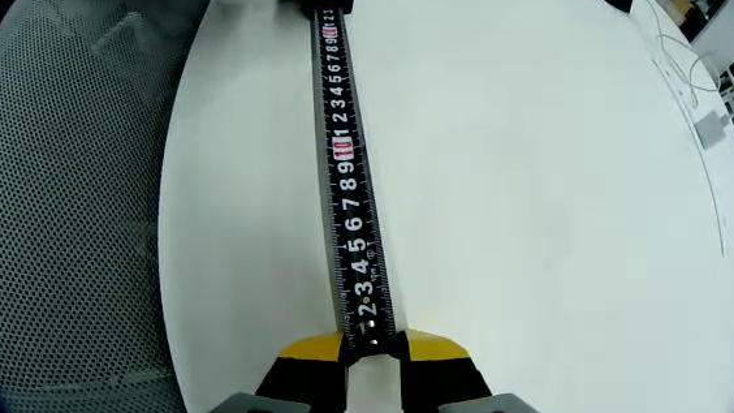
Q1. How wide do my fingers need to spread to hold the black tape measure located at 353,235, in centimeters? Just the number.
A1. 2.3

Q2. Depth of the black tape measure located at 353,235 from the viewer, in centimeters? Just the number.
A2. 12.5

